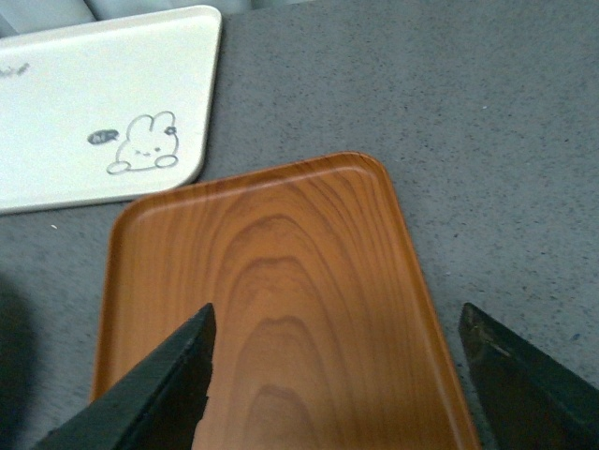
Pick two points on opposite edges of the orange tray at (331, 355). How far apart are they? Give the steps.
Physical size ≈ 22.4 cm
Edges: (104, 301), (430, 301)
Size in the image = 430 − 104 = 326 px
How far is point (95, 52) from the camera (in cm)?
44.1
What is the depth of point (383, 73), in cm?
35.3
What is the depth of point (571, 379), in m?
0.07
